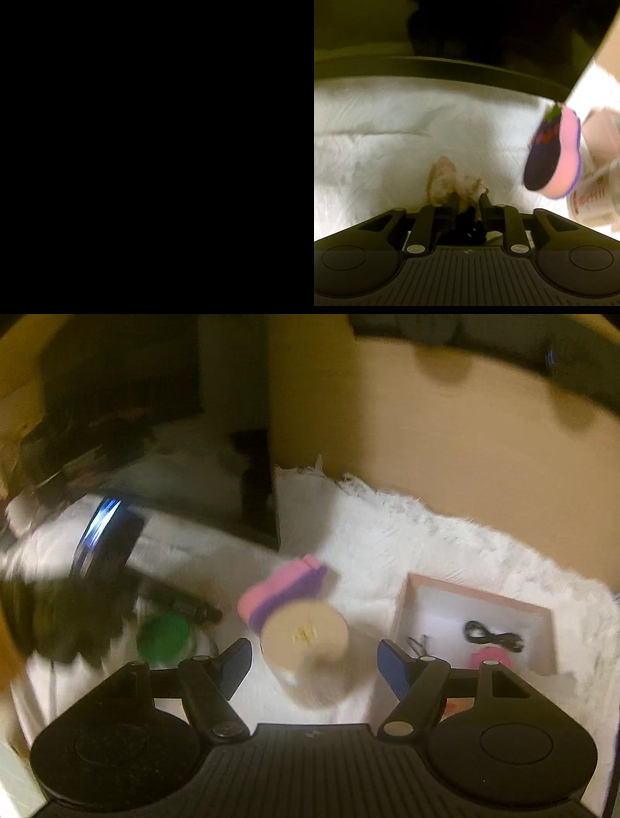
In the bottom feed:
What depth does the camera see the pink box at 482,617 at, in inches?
12.1
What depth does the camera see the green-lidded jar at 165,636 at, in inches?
10.3
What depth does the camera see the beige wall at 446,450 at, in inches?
11.2
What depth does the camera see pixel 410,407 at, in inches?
10.7
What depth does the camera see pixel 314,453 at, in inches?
14.9
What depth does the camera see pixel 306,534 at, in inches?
15.0
